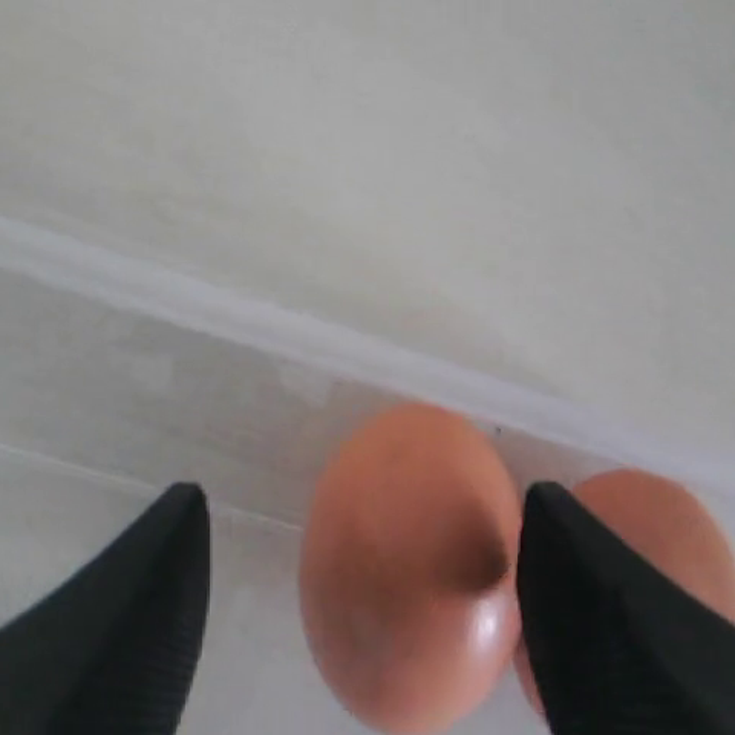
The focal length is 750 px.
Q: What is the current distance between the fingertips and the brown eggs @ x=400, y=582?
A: ~1.0 centimeters
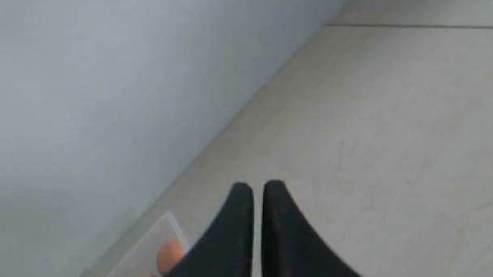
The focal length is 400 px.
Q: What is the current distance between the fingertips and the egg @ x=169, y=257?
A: ~38.2 centimeters
